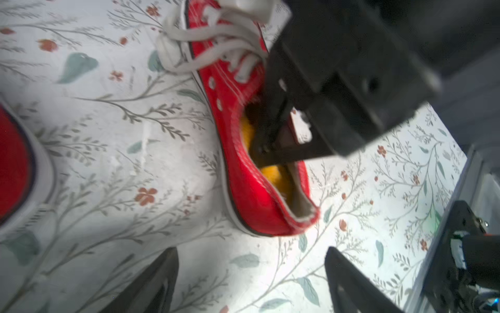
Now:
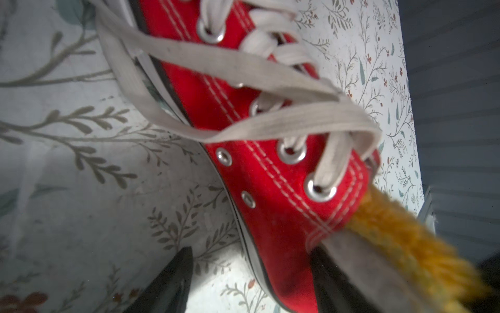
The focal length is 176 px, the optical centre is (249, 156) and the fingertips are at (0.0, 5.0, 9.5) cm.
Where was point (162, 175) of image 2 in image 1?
[202, 135]
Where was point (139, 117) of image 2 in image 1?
[186, 106]
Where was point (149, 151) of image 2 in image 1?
[193, 122]
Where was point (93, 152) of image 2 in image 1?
[168, 124]
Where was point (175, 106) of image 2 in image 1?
[200, 91]
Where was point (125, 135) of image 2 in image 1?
[181, 115]
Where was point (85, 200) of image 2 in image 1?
[167, 146]
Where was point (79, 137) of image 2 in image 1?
[161, 118]
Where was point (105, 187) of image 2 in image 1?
[175, 140]
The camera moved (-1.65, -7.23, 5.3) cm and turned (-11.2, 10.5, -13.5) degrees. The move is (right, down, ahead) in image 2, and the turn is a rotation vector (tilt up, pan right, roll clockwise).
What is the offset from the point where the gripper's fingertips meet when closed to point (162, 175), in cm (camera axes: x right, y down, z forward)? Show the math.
Match in image 1: (202, 135)
Lens distortion: small
With the camera's turn undone = (202, 135) rotated by (11.2, -10.5, 13.5) degrees = (173, 80)
Shift in y = 80 - 175 = -95 px
Pixels from centre = 80 - 156 = -76 px
Depth = (focal length * move down - pixels from centre * move ahead) / shift = (176 * (-7.23) - (-76) * 5.3) / (-95) = (-1272.48 - (-402.8)) / (-95) = -869.68 / (-95) = 9.2 cm
Right of the camera = (x - centre x) * depth / focal length = (162 - 249) * 9.2 / 176 = -4.5 cm
Down from the camera = (y - centre y) * depth / focal length = (175 - 156) * 9.2 / 176 = 1.0 cm
Offset = (right, down, depth) - fingertips = (-4.5, 1.0, 9.2) - (0.0, 5.0, 9.5) = (-4.5, -4.0, -0.3) cm
Between the fingers? no
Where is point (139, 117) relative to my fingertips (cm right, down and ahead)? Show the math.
Match in image 1: (186, 106)
Lens distortion: small
With the camera's turn undone = (186, 106) rotated by (11.2, -10.5, 13.5) degrees = (160, 39)
Shift in y = 39 - 117 = -78 px
Pixels from centre = 39 - 156 = -117 px
Depth = (focal length * move down - pixels from centre * move ahead) / shift = (176 * (-7.23) - (-117) * 5.3) / (-78) = (-1272.48 - (-620.1)) / (-78) = -652.38 / (-78) = 8.4 cm
Right of the camera = (x - centre x) * depth / focal length = (139 - 249) * 8.4 / 176 = -5.2 cm
Down from the camera = (y - centre y) * depth / focal length = (117 - 156) * 8.4 / 176 = -1.9 cm
Offset = (right, down, depth) - fingertips = (-5.2, -1.9, 8.4) - (0.0, 5.0, 9.5) = (-5.2, -6.9, -1.1) cm
Between the fingers? no
